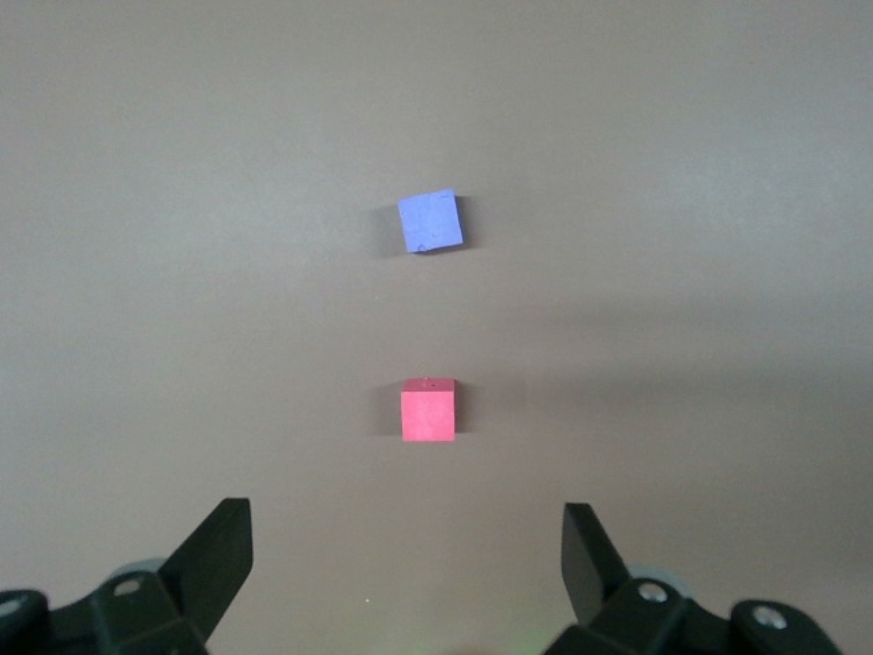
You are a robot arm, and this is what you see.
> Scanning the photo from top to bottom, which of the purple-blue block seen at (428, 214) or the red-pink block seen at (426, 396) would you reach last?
the red-pink block
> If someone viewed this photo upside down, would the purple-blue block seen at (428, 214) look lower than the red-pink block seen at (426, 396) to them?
yes
